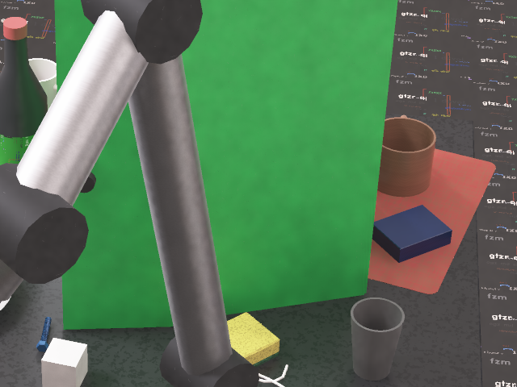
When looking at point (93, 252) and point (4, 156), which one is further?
point (4, 156)

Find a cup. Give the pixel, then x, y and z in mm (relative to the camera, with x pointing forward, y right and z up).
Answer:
[375,336], at (2028, 140, -172)

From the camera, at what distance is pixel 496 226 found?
12.596 ft

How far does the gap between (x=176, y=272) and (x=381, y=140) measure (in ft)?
1.377

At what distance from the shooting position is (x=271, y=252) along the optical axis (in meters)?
2.130

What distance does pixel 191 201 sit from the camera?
1.700m

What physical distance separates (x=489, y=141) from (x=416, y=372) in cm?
208.8

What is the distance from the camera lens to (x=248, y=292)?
84.94 inches

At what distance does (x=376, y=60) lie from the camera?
2002 millimetres

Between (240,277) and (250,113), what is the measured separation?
248 mm

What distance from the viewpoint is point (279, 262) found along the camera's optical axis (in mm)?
2143

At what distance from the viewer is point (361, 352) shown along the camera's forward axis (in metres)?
2.055

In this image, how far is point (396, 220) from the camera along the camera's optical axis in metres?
2.311

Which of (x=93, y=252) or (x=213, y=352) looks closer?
(x=213, y=352)

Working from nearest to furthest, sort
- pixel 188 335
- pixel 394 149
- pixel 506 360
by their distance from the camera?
pixel 188 335, pixel 394 149, pixel 506 360

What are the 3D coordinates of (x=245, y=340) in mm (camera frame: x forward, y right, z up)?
(2089, -16, -182)

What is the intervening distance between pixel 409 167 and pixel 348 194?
0.924 feet

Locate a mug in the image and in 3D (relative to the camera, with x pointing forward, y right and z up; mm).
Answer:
(405,157), at (2360, 206, 50)

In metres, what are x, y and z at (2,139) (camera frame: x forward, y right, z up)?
(2.219, -0.337, 0.071)
